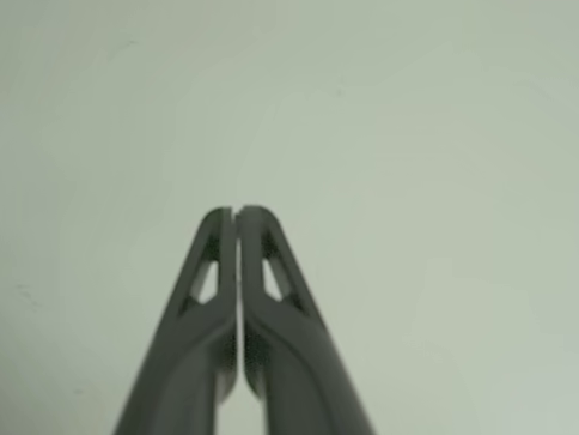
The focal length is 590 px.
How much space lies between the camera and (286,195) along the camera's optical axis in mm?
723

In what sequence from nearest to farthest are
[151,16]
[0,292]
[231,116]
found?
[151,16] → [231,116] → [0,292]

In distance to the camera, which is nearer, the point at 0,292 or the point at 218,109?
the point at 218,109

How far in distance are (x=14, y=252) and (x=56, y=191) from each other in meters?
0.120

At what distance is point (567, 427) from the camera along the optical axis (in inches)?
38.41

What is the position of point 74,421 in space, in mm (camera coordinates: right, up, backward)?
(-345, -330, -924)

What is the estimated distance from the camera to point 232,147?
0.682 m

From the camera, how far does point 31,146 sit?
66.4 centimetres

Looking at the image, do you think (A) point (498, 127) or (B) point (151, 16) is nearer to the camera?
(B) point (151, 16)

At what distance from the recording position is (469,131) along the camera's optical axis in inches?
27.22

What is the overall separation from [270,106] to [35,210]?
1.081ft

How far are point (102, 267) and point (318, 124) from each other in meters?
0.347

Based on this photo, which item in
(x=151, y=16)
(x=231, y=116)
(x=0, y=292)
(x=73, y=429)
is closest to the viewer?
(x=151, y=16)

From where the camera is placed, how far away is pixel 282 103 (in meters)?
0.657

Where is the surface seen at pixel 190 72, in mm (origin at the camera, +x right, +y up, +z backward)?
(-108, 160, -630)

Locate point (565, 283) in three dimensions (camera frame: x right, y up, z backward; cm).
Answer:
(36.7, -8.7, -81.9)

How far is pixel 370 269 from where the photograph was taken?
790 millimetres

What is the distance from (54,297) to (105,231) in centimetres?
14.1

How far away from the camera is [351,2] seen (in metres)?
0.603

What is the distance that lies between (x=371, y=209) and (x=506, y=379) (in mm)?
372

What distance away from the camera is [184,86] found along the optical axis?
63.8 centimetres

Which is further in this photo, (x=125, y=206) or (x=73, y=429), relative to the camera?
(x=73, y=429)

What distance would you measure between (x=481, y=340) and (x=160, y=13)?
627 millimetres
